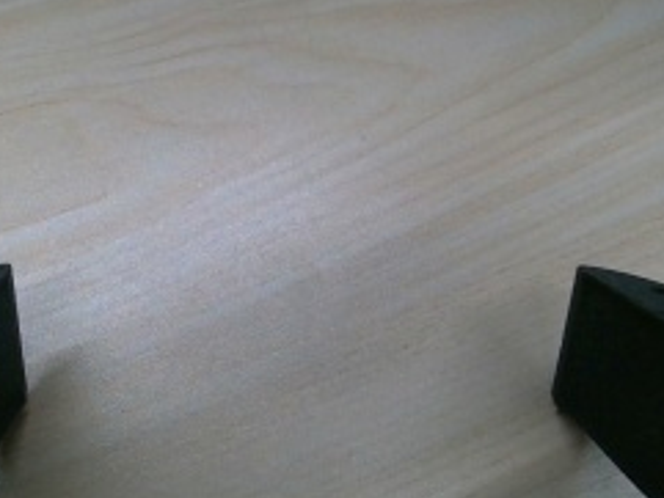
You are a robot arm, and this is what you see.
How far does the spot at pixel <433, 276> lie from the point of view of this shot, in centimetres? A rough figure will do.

15

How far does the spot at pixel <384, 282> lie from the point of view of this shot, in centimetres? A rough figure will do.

14

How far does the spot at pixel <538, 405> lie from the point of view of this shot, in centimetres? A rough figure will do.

13

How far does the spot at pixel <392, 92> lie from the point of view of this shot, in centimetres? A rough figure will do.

17

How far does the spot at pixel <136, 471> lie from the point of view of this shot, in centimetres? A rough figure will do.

11

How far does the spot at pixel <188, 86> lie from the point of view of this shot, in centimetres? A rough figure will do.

17

